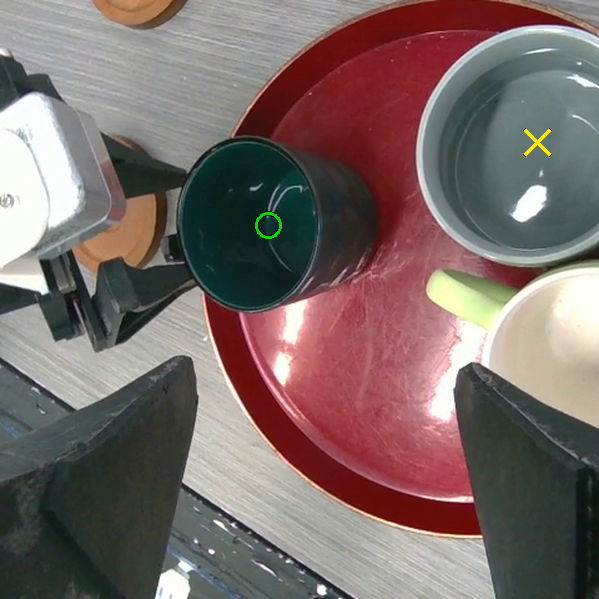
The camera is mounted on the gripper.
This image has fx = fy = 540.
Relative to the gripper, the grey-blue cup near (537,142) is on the right.
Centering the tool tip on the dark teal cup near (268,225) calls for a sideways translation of 3.8 cm left.
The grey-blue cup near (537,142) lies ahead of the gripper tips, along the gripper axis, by 16.3 cm.
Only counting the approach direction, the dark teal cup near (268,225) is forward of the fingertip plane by 17.6 cm.
